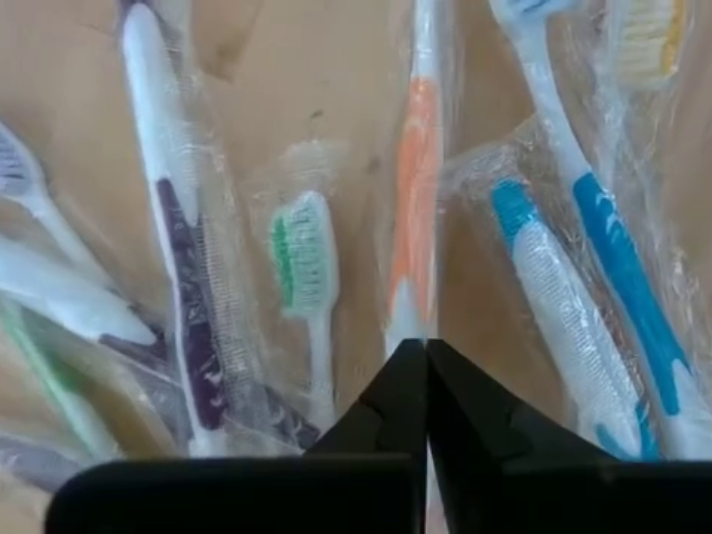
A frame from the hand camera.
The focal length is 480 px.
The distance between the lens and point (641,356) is 4.6 inches.
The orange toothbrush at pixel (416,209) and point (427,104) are 1.1 inches apart.
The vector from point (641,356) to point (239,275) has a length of 4.3 inches.
